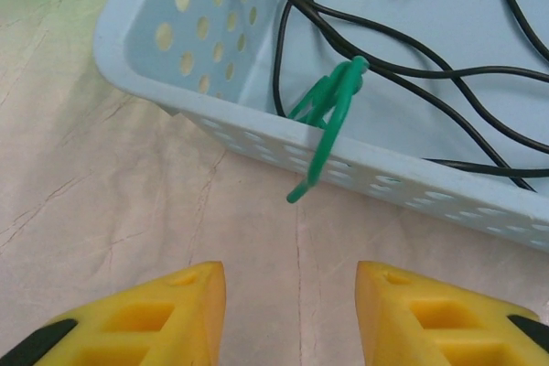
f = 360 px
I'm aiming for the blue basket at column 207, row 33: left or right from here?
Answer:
That's left.
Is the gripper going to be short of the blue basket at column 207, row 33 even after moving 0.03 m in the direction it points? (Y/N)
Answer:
Y.
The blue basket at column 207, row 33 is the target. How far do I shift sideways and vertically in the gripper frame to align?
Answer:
You'd move 0.031 m to the left and 0.052 m up.
